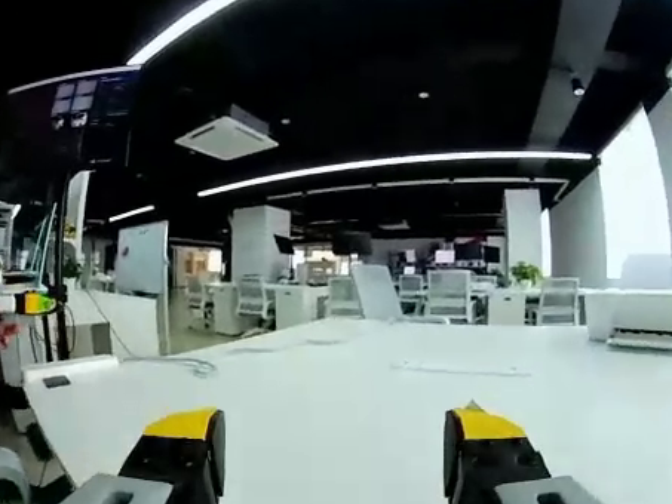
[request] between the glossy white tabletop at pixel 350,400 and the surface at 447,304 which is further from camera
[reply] the surface at 447,304
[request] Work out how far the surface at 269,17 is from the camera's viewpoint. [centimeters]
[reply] about 178.1 cm
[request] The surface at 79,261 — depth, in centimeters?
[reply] about 242.8 cm
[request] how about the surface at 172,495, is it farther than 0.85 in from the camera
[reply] yes
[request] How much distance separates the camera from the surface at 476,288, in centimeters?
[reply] about 315.2 cm
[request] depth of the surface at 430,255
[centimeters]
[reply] about 522.0 cm
